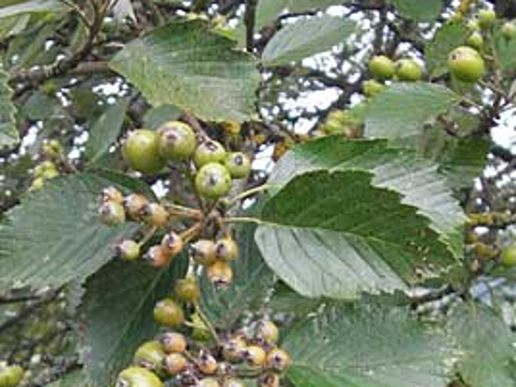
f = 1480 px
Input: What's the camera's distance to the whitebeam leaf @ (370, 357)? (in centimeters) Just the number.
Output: 45.0
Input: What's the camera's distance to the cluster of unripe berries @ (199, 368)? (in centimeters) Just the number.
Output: 42.6
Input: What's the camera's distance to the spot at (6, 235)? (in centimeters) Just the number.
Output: 45.2
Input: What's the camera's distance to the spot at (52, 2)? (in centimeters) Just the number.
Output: 45.5
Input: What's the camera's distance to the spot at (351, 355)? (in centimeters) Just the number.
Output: 45.3
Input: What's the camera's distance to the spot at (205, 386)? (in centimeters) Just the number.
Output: 42.0
